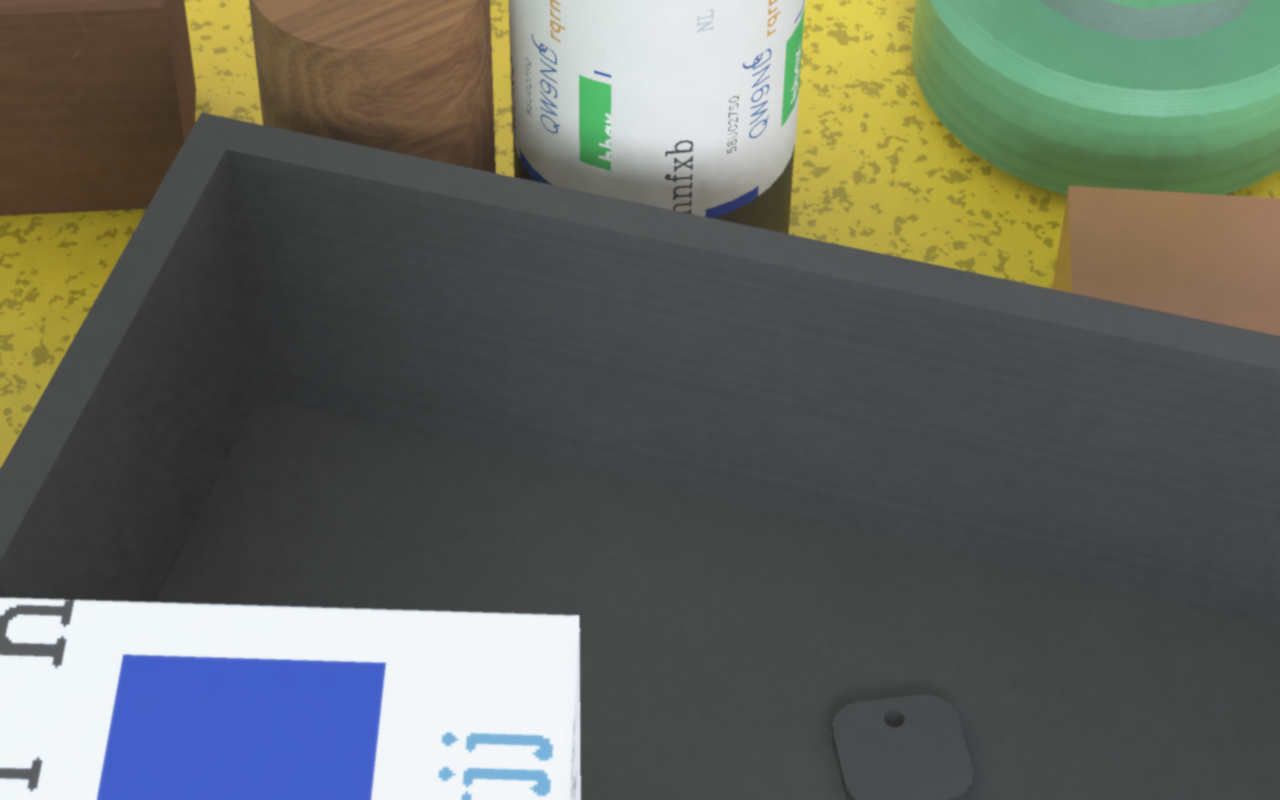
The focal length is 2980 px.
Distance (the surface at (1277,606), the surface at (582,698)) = 13.8 cm
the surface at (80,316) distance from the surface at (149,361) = 9.5 cm
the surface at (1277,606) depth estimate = 58.5 cm
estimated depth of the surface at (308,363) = 61.4 cm
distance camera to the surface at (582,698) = 57.6 cm
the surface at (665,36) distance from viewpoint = 57.2 cm
